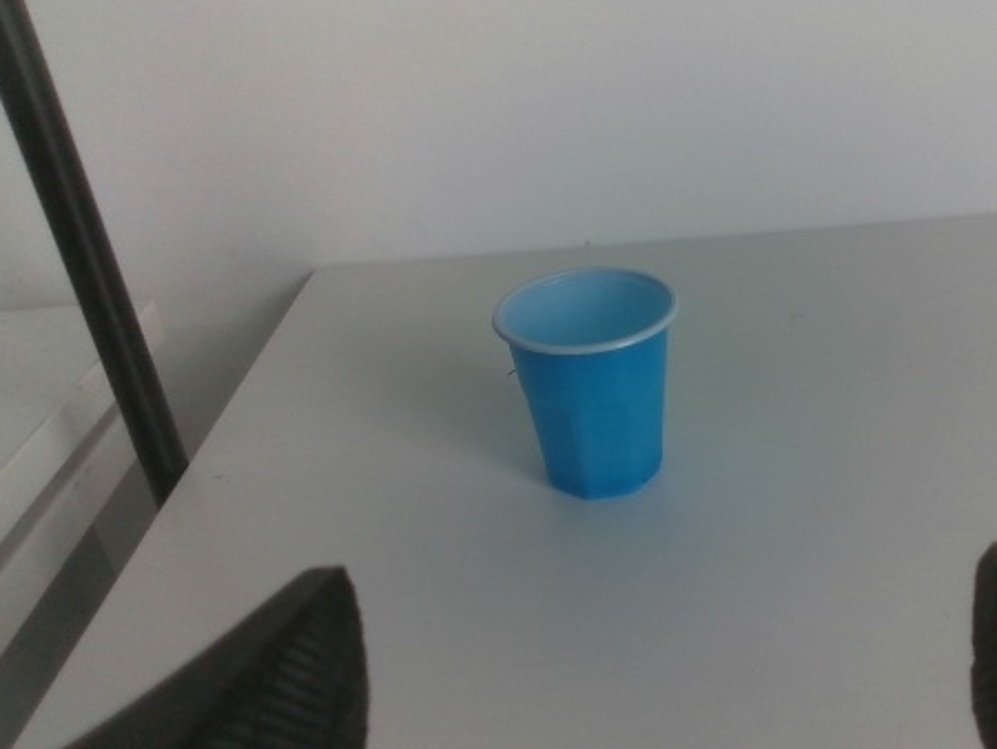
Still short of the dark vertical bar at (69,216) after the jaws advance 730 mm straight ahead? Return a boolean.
false
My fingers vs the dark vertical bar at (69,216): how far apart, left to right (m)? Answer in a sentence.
The arm's lateral step to align the jaws with the dark vertical bar at (69,216) is 0.238 m left.
